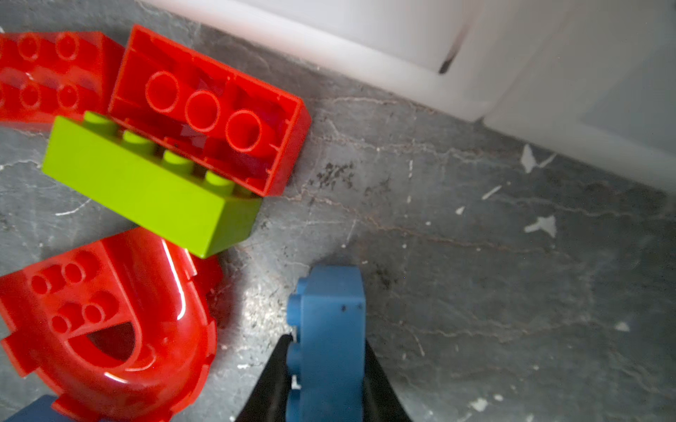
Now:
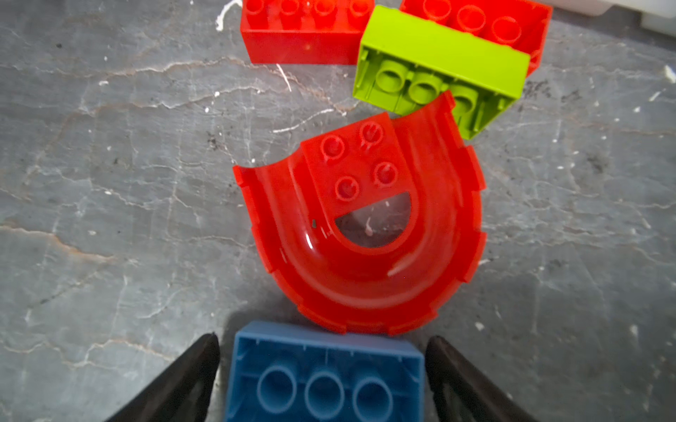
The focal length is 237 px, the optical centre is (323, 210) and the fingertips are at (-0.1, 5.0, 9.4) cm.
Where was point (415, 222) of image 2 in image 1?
[141, 348]
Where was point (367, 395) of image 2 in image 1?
out of view
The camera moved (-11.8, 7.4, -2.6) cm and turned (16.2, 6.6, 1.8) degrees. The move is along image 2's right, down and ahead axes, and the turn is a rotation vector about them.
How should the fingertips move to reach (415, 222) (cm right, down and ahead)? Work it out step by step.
Same point in image 1: (141, 348)
Lens distortion: small
Corrected for the turn = (141, 348) rotated by (-16.2, -6.6, -1.8) degrees = (38, 497)
Disparity in x = 38 − 415 = -377 px
Pixels from centre = 38 − 323 = -285 px
Depth = (focal length × move right − pixels from centre × move ahead) ÷ disparity = (237 × (-11.8) − (-285) × (-2.6)) ÷ (-377) = (-2796.6 − 741) ÷ (-377) = -3537.6 ÷ (-377) = 9.4 cm
Right of the camera = (x − centre x) × depth ÷ focal length = (415 − 323) × 9.4 ÷ 237 = 3.6 cm
Down from the camera = (y − centre y) × depth ÷ focal length = (222 − 210) × 9.4 ÷ 237 = 0.5 cm
Offset = (right, down, depth) − fingertips = (3.6, 0.5, 9.4) − (-0.1, 5.0, 9.4) = (3.7, -4.5, 0.0) cm
Would the fingertips close on that exact spot? no
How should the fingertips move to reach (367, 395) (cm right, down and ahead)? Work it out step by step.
Same point in image 1: out of view, so can't triangulate
Depth ≈ 7.8 cm
Right of the camera ≈ 1.4 cm
Down from the camera ≈ 5.7 cm
Offset = (right, down, depth) − fingertips = (1.4, 5.7, 7.8) − (-0.1, 5.0, 9.4) = (1.5, 0.7, -1.6) cm
Would the fingertips close on that exact spot? yes
